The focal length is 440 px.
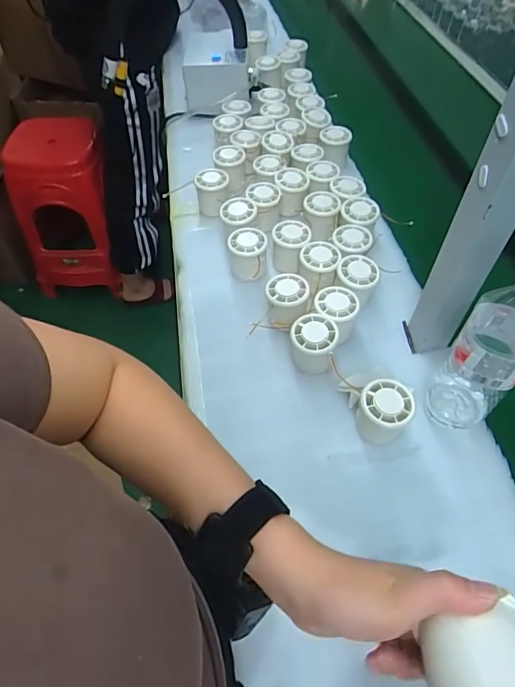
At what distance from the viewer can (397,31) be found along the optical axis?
4.824 ft

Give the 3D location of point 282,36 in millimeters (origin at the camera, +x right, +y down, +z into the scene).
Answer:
(60, -739, 1042)

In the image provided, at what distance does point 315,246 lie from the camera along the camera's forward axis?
0.607 meters

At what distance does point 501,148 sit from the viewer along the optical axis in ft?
1.176

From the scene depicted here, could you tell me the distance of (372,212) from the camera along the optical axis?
2.120 ft

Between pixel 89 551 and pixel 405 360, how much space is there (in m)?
0.466

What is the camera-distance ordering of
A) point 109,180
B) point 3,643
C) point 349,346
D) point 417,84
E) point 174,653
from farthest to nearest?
point 417,84
point 109,180
point 349,346
point 174,653
point 3,643

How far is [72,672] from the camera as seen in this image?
14.3cm

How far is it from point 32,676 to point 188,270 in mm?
566

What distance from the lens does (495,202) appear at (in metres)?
0.380

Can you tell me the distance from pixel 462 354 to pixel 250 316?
257mm

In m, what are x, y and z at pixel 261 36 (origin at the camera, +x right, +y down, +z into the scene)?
(0.011, -0.744, 1.050)

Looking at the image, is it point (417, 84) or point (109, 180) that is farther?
point (417, 84)

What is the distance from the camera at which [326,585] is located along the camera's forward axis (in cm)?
23.1

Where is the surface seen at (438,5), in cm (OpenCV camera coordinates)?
(52.9, -98.7, 125.5)

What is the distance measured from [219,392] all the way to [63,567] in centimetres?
39.3

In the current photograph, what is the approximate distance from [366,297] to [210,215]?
0.999 ft

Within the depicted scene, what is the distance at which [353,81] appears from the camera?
121.8cm

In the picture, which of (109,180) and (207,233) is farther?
(109,180)

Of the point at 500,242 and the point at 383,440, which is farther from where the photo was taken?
the point at 383,440

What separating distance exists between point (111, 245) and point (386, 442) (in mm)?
1273

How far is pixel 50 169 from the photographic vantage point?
130.5 centimetres

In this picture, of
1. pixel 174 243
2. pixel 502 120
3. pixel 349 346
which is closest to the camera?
pixel 502 120
